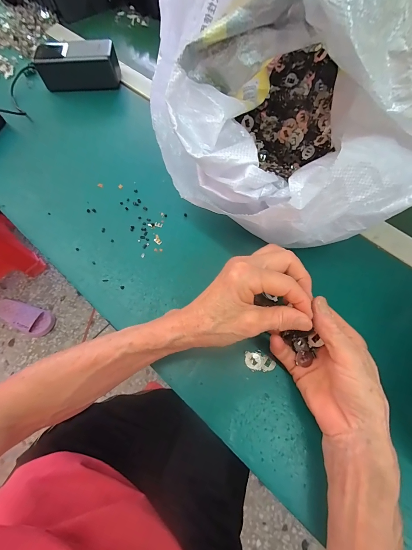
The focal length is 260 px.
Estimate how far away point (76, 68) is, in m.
0.42
